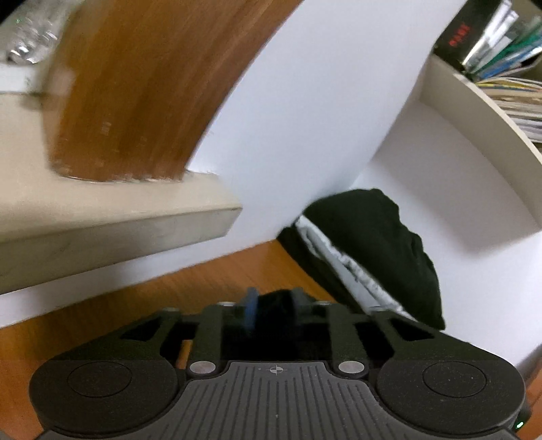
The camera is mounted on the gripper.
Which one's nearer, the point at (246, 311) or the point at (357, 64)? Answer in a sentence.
Between the point at (246, 311) and the point at (357, 64), the one closer to the camera is the point at (246, 311).
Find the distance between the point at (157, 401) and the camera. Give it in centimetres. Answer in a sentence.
The range from the camera to the point at (157, 401) is 4.4 centimetres.
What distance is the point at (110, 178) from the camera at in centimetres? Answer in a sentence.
The point at (110, 178) has a depth from the camera of 8.8 centimetres.
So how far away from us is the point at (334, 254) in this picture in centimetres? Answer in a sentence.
Looking through the camera, the point at (334, 254) is about 42.2 centimetres away.
